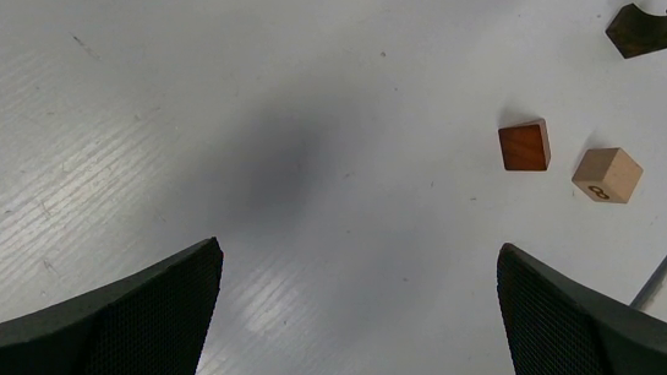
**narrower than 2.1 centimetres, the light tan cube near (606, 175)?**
no

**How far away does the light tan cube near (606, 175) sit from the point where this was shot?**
Maybe 33.2 centimetres.

